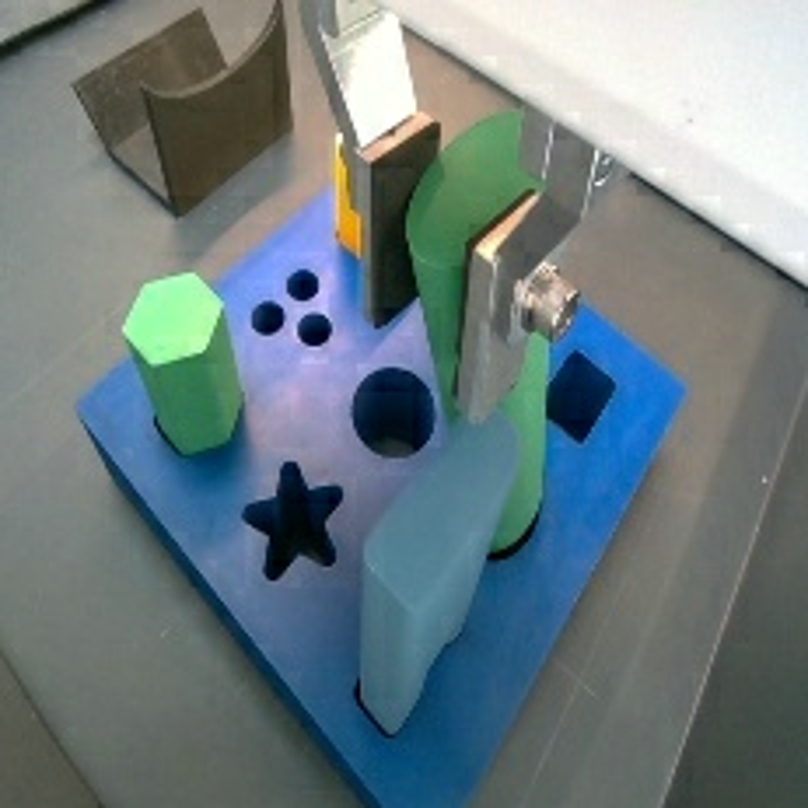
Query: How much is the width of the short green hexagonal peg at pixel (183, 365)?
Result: 3.8 centimetres
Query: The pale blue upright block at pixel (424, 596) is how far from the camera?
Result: 15.0 centimetres
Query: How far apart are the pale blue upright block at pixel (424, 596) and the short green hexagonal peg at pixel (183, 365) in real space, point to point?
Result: 13.4 centimetres
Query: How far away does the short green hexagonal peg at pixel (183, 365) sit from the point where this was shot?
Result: 22.4 centimetres
